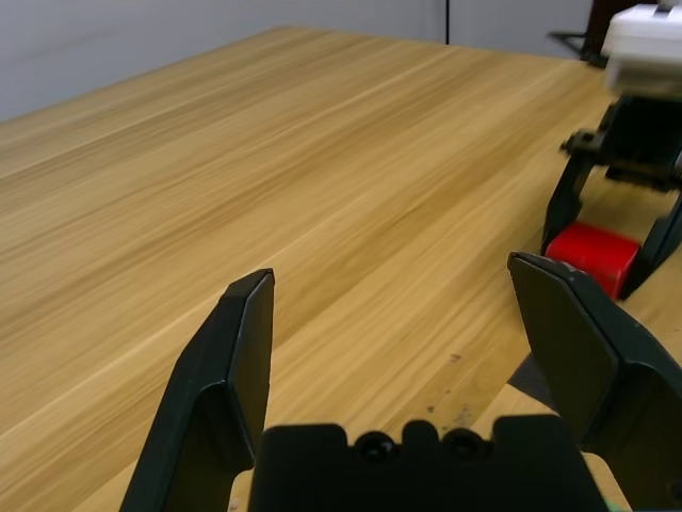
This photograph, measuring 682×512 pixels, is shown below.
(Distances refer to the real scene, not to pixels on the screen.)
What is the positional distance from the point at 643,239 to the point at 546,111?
26.2 centimetres

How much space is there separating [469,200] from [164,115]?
21.24 inches

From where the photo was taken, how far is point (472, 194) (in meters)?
0.439

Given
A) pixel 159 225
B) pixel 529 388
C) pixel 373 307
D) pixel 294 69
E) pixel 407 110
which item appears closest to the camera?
pixel 529 388

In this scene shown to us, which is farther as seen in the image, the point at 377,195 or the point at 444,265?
the point at 377,195

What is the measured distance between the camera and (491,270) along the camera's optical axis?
35.5 centimetres

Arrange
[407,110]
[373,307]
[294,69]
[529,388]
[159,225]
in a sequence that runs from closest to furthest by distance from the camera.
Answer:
[529,388] < [373,307] < [159,225] < [407,110] < [294,69]

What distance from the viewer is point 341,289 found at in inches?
14.13

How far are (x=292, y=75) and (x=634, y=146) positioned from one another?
25.14 inches

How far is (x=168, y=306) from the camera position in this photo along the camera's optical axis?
36.4 centimetres

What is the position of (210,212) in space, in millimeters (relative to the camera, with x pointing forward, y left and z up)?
(463, 143, 48)

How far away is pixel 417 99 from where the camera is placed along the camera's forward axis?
24.42 inches

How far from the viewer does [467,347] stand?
299 millimetres

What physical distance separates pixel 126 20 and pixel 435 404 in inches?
33.71

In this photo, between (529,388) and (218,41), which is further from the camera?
(218,41)

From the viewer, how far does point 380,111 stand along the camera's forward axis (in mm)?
604

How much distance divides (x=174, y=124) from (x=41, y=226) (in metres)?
0.276

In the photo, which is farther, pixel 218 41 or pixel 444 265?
pixel 218 41

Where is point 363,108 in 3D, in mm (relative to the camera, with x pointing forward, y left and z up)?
(619, -34, 219)

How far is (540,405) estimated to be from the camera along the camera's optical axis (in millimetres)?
258

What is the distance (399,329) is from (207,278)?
18.3 centimetres

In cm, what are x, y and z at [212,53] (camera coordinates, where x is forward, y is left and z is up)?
(92.5, 28.3, 44.9)

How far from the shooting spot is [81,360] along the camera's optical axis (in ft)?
1.073
